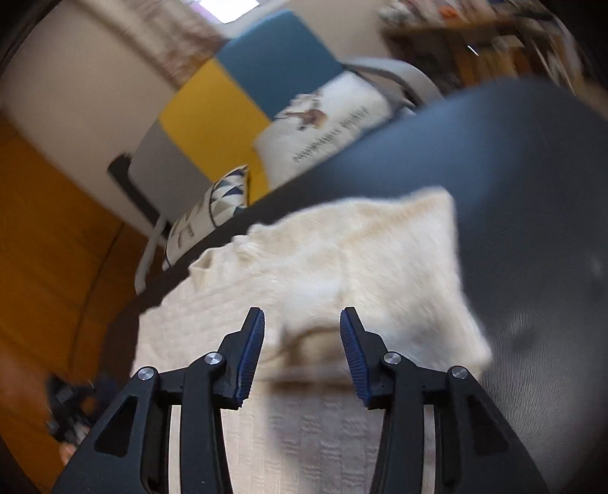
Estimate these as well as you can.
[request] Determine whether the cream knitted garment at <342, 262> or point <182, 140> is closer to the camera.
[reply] the cream knitted garment at <342, 262>
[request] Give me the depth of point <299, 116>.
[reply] 72.8cm
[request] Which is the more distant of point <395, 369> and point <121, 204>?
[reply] point <121, 204>
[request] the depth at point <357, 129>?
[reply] 65.4cm
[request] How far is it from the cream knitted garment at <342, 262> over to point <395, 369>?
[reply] 14.2cm
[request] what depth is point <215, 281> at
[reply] 32.3cm
